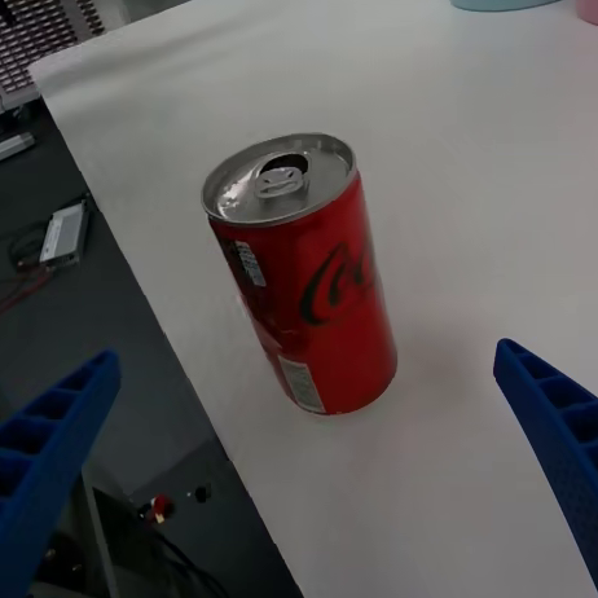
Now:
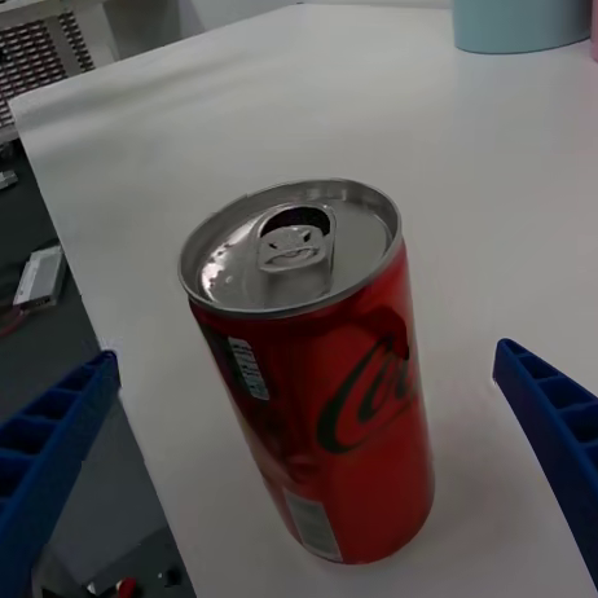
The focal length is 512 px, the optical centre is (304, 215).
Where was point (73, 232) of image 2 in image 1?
[103, 185]
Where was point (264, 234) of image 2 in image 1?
[261, 174]
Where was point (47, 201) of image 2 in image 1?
[77, 159]
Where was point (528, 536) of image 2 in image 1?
[462, 394]
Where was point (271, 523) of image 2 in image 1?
[275, 393]
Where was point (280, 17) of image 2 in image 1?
out of view
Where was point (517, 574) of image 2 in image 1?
[450, 417]
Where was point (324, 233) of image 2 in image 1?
[303, 171]
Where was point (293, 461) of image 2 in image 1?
[285, 332]
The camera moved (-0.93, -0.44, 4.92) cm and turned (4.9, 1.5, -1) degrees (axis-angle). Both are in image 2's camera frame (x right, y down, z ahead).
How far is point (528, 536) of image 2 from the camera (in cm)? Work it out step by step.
Same point in image 1: (462, 394)
Lens distortion: too large to triangulate
Depth ~ 14.5 cm
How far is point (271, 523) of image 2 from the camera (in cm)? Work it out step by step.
Same point in image 1: (275, 393)
Lens distortion: small
Corrected for the turn = (275, 393) rotated by (-4.9, -1.5, 1) degrees = (257, 443)
Disparity in y = 443 - 523 = -80 px
Pixels from centre = 443 - 215 = 228 px
Depth = (focal length * move down - pixels from centre * move ahead) / disparity = (512 * (-0.44) - 228 * 4.92) / (-80) = (-225.28 - 1121.76) / (-80) = -1347.04 / (-80) = 16.8 cm
